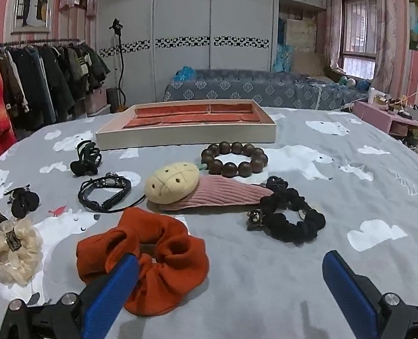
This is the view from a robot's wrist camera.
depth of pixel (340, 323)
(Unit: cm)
10.3 cm or so.

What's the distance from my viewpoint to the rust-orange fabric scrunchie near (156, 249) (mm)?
Roughly 147 mm from the viewpoint.

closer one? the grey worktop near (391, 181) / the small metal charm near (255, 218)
the small metal charm

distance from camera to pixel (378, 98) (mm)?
I'd say 1543 mm.

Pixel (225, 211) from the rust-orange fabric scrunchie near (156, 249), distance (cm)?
About 9.3 cm.

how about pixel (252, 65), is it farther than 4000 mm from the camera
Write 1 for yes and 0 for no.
0

